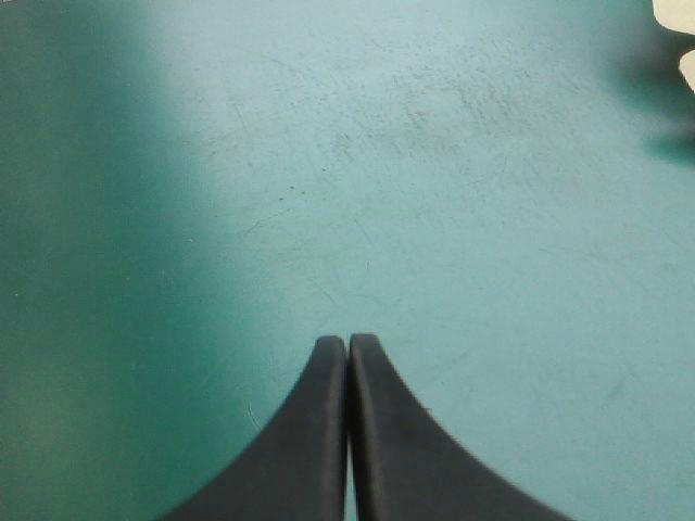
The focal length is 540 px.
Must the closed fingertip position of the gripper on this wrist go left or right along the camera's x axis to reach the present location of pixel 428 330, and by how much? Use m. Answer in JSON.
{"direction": "right", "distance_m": 0.047}

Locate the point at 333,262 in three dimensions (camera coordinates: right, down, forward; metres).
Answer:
(-0.006, 0.018, 0.344)

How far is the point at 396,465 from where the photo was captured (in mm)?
70

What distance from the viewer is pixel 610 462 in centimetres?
25.5

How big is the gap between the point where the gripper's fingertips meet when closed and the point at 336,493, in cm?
5.6

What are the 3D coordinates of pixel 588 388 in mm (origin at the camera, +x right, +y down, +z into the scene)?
(127, 80, 281)

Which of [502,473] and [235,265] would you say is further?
[235,265]

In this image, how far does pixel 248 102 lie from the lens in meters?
0.465

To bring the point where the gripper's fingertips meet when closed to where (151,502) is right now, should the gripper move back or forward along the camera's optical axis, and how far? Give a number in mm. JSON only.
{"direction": "forward", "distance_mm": 133}

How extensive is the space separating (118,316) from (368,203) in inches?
6.95

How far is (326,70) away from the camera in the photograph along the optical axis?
0.494 m

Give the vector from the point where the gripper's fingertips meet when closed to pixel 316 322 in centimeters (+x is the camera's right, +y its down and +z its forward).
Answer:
(-1.7, 2.1, 19.4)

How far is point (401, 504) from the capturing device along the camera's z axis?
60mm

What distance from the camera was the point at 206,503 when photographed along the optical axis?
0.202ft

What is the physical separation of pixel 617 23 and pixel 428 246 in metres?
0.351

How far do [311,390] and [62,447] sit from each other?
9.43 inches

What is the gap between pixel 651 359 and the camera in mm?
290

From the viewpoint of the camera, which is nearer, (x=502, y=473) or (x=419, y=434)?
(x=419, y=434)

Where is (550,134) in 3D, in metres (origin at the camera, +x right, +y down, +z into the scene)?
(0.161, -0.078, 0.422)

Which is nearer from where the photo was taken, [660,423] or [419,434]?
[419,434]

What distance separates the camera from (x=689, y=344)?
11.63 inches

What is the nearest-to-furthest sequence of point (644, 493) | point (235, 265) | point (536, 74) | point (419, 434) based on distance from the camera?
point (419, 434) < point (644, 493) < point (235, 265) < point (536, 74)

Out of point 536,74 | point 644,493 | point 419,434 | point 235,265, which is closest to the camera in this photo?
point 419,434

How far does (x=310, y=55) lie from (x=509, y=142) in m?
0.212

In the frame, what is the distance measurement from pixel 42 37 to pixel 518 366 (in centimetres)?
55.3

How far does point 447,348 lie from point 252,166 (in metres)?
0.205

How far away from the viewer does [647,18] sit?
0.532 m
